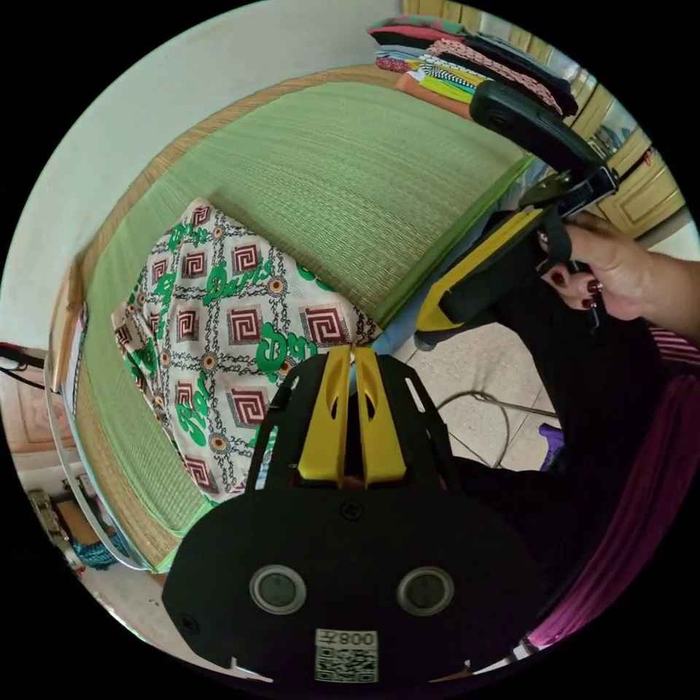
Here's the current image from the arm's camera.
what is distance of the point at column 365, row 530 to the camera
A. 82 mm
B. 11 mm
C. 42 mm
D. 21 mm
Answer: C. 42 mm
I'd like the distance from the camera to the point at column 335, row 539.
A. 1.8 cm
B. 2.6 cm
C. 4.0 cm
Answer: C. 4.0 cm
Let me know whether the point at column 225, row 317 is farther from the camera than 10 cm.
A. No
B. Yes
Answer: B. Yes
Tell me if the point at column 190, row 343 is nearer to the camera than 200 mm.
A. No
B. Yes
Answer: A. No
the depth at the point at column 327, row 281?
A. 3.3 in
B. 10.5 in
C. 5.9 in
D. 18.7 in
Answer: B. 10.5 in
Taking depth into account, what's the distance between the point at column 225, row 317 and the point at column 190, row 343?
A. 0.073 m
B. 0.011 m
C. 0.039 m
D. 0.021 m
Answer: A. 0.073 m
